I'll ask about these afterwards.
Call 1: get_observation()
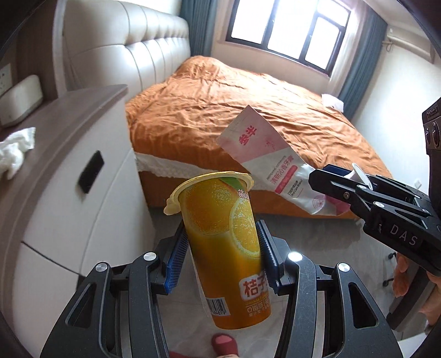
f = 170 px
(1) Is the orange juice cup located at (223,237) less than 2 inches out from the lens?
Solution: Nope.
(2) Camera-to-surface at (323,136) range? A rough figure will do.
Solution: 34 inches.
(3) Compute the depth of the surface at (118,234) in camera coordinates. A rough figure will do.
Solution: 14 inches.
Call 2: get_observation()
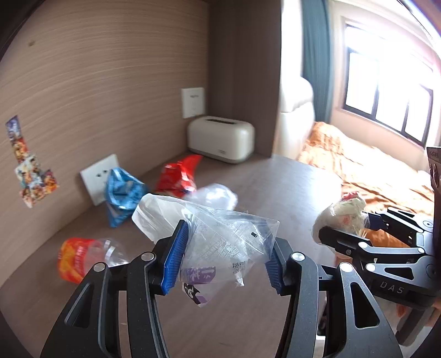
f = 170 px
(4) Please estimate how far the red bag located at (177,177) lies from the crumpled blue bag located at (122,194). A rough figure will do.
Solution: 4 inches.
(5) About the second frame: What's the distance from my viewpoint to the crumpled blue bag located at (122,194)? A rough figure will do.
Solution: 9 inches.
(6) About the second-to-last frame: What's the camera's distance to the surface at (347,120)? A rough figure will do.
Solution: 56 inches.
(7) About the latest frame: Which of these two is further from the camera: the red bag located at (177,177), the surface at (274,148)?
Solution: The surface at (274,148).
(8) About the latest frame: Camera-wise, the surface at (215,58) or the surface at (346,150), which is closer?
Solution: The surface at (215,58).
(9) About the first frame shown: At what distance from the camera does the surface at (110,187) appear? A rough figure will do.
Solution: 12 inches.
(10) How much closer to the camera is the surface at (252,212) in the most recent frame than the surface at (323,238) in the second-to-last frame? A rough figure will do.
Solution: 29 inches.
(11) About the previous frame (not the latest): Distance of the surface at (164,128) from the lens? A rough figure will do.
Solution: 24 inches.
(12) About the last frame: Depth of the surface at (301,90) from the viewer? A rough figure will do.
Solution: 36 inches.
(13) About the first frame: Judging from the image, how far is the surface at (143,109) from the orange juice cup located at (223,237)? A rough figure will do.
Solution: 29 inches.
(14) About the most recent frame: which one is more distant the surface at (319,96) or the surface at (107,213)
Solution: The surface at (319,96).
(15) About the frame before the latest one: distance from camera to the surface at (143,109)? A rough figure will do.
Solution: 25 inches.
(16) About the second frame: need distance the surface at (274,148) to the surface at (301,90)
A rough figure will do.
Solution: 31 inches.
